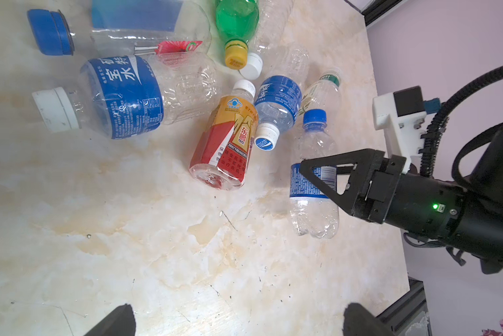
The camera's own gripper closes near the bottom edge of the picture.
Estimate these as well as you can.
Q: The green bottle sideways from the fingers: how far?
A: 4mm to the right
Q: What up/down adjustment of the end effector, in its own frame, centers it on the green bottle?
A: 150mm up
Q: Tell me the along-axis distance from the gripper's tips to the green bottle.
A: Approx. 292mm
